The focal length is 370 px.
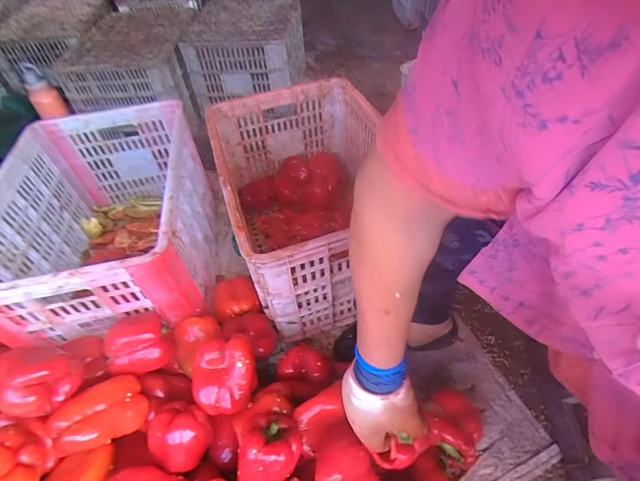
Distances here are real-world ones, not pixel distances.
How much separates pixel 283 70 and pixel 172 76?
1.127 ft

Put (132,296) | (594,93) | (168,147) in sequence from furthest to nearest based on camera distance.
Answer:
(168,147), (132,296), (594,93)

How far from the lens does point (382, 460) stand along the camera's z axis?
0.455 metres

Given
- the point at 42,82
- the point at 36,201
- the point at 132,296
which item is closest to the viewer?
the point at 132,296

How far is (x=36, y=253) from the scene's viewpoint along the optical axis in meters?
0.761

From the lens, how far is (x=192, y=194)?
2.695 feet

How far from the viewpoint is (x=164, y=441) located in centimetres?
53.3

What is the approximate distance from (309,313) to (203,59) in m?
0.885

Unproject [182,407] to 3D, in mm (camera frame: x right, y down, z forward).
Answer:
(-215, 262, 574)

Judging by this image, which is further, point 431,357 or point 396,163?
point 431,357

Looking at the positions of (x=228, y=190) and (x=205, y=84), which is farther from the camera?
(x=205, y=84)

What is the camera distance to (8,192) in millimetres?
709

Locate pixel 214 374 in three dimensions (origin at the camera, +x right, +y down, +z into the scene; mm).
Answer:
(-164, 209, 573)

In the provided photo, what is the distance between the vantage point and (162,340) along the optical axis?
0.602 metres

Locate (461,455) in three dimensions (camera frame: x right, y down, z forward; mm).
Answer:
(212, 323, 552)

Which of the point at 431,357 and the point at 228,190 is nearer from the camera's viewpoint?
the point at 228,190

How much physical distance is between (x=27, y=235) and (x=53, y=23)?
0.941m

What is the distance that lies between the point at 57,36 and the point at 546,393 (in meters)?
1.609

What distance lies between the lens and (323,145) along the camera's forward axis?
1.037 metres

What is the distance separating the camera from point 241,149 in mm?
954

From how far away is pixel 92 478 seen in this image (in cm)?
50.7

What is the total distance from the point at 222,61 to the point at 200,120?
214 mm

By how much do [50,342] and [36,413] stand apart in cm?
17.8
